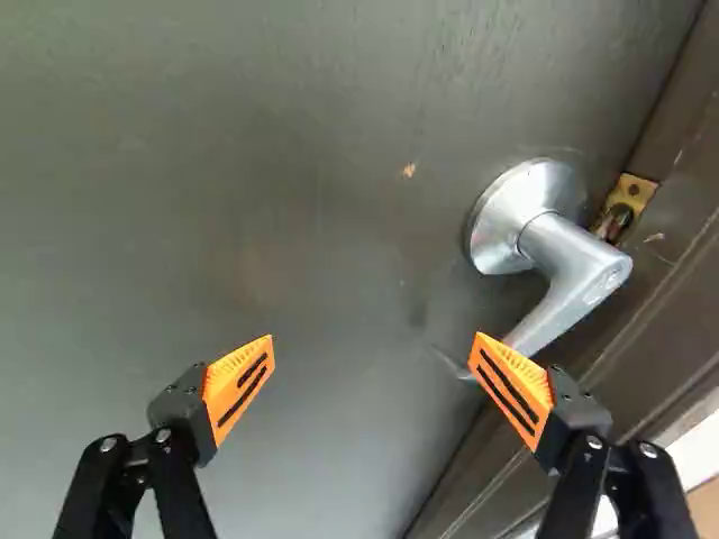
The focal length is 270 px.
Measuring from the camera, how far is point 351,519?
39.5 centimetres

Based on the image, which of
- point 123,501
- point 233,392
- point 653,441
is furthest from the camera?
point 653,441

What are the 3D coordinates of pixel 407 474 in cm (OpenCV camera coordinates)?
(5.1, 25.9, 35.7)

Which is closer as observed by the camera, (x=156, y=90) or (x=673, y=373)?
(x=156, y=90)

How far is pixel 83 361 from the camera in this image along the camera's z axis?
0.153 metres

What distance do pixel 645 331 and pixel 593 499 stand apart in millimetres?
145

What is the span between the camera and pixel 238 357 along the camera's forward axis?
0.147 meters

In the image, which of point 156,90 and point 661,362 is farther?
point 661,362

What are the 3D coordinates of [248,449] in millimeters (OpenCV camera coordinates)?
(-106, 150, 237)

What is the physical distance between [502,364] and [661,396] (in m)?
0.121

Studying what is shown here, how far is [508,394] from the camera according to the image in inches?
5.58

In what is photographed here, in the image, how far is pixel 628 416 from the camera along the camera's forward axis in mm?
187

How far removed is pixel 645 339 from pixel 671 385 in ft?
0.098

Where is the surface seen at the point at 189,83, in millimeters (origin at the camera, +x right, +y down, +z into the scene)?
(-69, -76, 103)

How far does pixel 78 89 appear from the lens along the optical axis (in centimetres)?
9.3

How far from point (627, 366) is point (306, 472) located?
0.303m

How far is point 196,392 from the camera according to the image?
0.378 feet

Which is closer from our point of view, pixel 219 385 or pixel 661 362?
pixel 219 385

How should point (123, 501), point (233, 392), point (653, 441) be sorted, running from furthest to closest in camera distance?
point (653, 441), point (233, 392), point (123, 501)

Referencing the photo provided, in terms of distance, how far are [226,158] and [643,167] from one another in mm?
244

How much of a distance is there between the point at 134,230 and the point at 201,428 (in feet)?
0.312

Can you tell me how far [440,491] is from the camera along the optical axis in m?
0.430

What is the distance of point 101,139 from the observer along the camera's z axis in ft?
0.339
